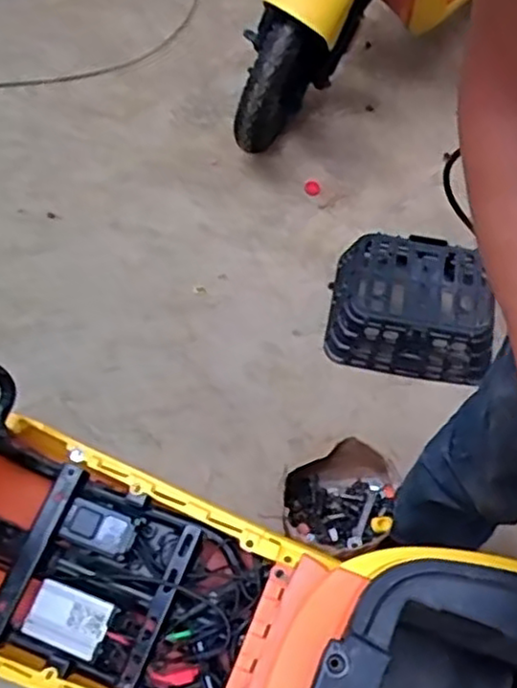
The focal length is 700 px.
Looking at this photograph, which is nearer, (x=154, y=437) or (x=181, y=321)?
(x=154, y=437)

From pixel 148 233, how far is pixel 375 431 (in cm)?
63.8

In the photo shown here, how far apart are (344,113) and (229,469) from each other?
918 millimetres

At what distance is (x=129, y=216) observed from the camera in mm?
1527

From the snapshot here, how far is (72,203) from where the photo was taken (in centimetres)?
154.4

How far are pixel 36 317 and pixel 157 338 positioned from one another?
22.4cm

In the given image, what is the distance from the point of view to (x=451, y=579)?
48.2cm

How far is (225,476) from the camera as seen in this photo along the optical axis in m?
1.179

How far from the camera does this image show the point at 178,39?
6.088 feet

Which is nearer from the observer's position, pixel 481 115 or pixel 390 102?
pixel 481 115

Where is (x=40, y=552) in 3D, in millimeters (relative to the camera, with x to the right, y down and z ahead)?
(-267, 259, 868)

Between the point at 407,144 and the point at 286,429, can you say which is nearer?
the point at 286,429

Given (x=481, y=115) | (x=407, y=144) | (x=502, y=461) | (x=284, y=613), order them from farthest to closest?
(x=407, y=144) → (x=284, y=613) → (x=502, y=461) → (x=481, y=115)

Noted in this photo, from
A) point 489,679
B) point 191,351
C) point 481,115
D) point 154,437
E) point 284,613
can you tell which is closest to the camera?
point 481,115

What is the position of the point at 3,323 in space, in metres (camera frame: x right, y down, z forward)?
(-0.472, -0.034, 1.348)

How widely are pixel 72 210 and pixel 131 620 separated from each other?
0.943 metres

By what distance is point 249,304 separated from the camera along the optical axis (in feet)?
4.509

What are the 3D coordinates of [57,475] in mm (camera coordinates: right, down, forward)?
(-261, 173, 927)

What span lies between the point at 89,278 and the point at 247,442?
48.8 centimetres

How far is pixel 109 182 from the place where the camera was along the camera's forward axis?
1556 millimetres

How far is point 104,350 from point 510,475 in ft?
2.915

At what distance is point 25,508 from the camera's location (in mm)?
967

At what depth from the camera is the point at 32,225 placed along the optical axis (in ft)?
4.964
